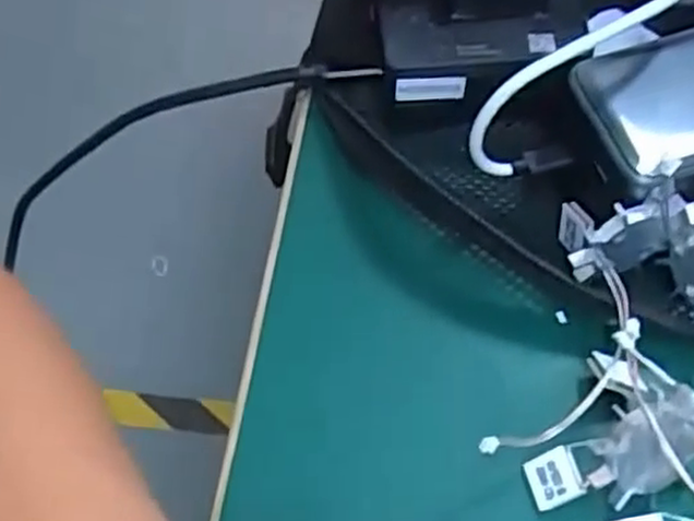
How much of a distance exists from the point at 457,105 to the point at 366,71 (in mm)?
38

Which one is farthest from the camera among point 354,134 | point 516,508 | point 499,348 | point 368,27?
point 368,27

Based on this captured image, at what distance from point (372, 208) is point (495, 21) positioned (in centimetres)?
8.3

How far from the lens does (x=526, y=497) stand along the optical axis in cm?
25.3

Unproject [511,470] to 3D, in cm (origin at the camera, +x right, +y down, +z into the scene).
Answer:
(5.2, 6.6, 25.9)

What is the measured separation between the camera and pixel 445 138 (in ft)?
1.074

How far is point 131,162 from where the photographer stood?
39.3cm

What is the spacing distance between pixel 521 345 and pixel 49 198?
25.8 centimetres

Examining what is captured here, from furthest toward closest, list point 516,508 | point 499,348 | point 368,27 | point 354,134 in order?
point 368,27, point 354,134, point 499,348, point 516,508

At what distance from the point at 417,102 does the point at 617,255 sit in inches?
3.75

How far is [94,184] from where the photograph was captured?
0.412 meters

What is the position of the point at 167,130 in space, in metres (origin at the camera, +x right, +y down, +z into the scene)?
(-0.077, -0.056, 0.366)

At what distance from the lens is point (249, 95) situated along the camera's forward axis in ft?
1.095

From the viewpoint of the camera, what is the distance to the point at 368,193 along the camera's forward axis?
0.323 metres

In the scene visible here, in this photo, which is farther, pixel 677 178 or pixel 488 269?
pixel 488 269

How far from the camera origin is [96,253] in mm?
450

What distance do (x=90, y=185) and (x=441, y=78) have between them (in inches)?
7.75

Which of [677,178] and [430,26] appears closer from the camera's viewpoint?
[677,178]

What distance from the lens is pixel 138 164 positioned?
0.393 meters

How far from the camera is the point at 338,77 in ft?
1.072

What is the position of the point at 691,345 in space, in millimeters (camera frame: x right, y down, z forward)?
(115, 28, 271)

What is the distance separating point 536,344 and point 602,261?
3.7cm

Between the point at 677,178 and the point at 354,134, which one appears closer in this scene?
the point at 677,178
